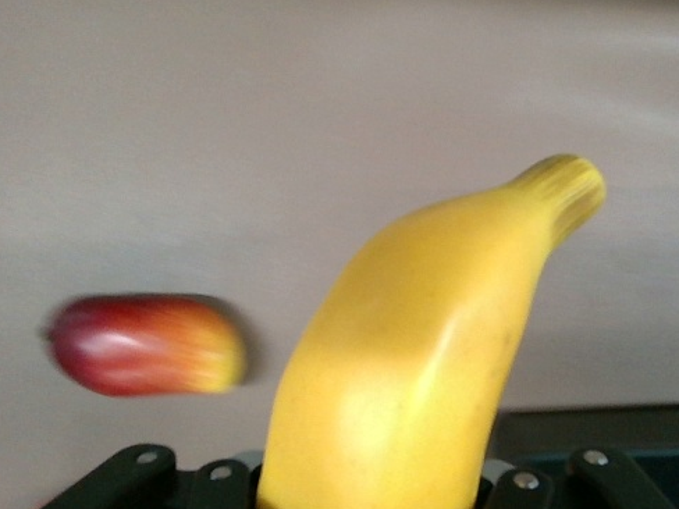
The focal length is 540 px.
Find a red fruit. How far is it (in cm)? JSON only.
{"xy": [120, 344], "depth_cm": 32.1}
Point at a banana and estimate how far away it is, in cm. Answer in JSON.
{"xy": [394, 376], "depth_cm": 9.4}
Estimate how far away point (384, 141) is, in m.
0.380
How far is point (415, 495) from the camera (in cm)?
9.3
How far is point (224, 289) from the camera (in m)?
0.376
